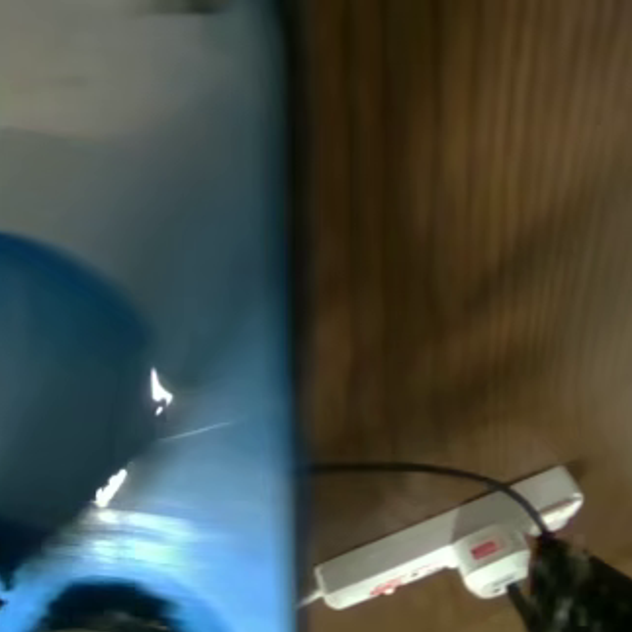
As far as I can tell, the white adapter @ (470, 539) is 0.452 m from the camera.
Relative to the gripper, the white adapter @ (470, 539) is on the right.
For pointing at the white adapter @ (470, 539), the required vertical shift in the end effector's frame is down.
